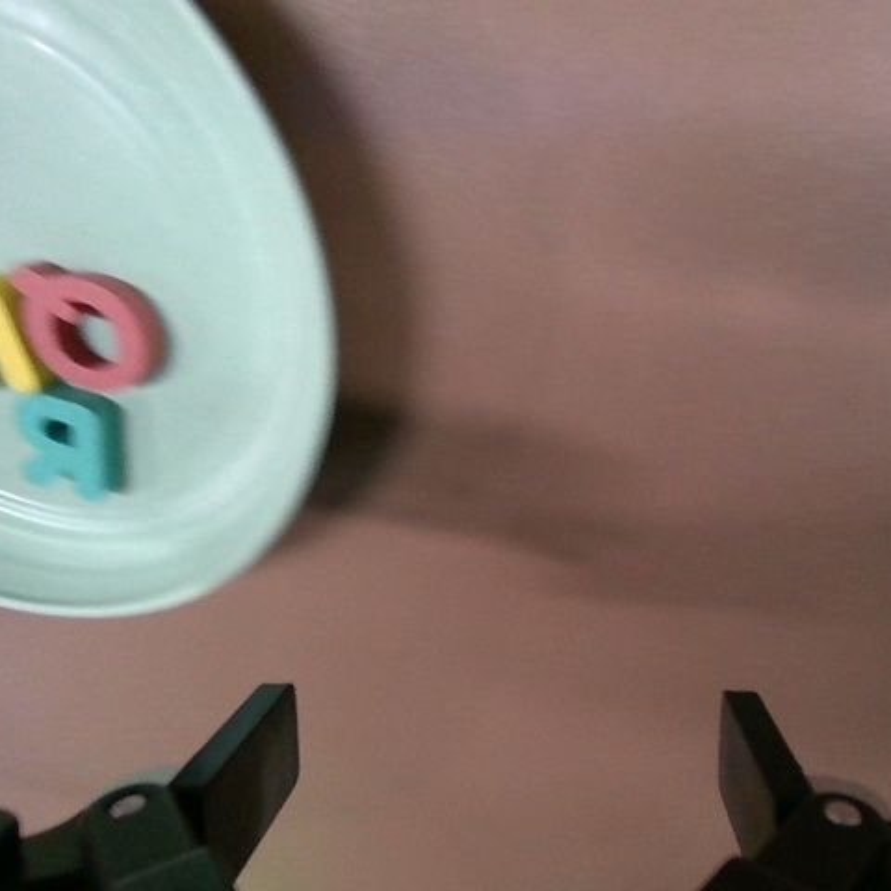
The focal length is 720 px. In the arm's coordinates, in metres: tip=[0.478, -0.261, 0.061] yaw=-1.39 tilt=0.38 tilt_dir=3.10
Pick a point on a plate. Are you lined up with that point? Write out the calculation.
Plate: at (123, 162)
Where the gripper would land: (540, 556)
Offset right in the picture ≈ -0.100 m
Offset up in the picture ≈ 0.117 m
Picture right, in the arm's axes = (cos(yaw), sin(yaw)) = (cos(-1.39), sin(-1.39)) = (0.180, -0.984)
Picture up, in the arm's axes = (-sin(yaw), cos(yaw)) = (0.984, 0.180)
Move = offset right × picture right + offset up × picture up = -0.100 × (0.180, -0.984) + 0.117 × (0.984, 0.180) = (0.097, 0.119) m
New position = tip + move = (0.478, -0.261) + (0.097, 0.119) = (0.575, -0.142) m
Length of the move = √(0.097² + 0.119²) = 0.154 m
Lined up (within 0.02 m)? 0.154 ≥ 0.02, so no
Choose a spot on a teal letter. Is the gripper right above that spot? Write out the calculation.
Teal letter: at (73, 426)
Where the gripper would land: (540, 556)
Offset right in the picture ≈ -0.132 m
Offset up in the picture ≈ 0.047 m
Picture right, in the arm's axes = (cos(yaw), sin(yaw)) = (cos(-1.39), sin(-1.39)) = (0.180, -0.984)
Picture up, in the arm's axes = (-sin(yaw), cos(yaw)) = (0.984, 0.180)
Move = offset right × picture right + offset up × picture up = -0.132 × (0.180, -0.984) + 0.047 × (0.984, 0.180) = (0.022, 0.138) m
New position = tip + move = (0.478, -0.261) + (0.022, 0.138) = (0.500, -0.123) m
Length of the move = √(0.022² + 0.138²) = 0.140 m
Lined up (within 0.02 m)? 0.140 ≥ 0.02, so no
